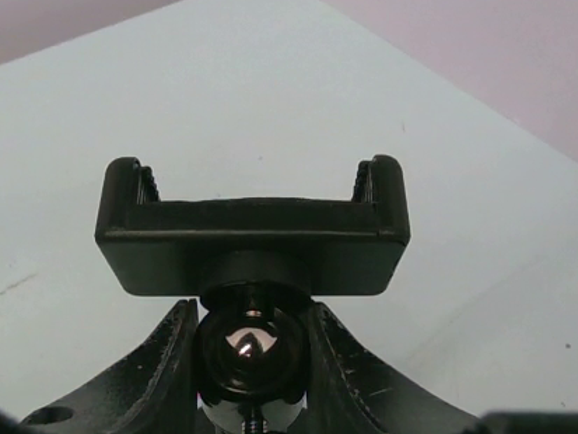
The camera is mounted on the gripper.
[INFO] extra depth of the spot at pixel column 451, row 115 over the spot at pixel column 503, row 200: 6.3 cm
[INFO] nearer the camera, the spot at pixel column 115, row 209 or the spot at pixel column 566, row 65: the spot at pixel column 115, row 209
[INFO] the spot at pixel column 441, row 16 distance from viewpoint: 47.1 cm
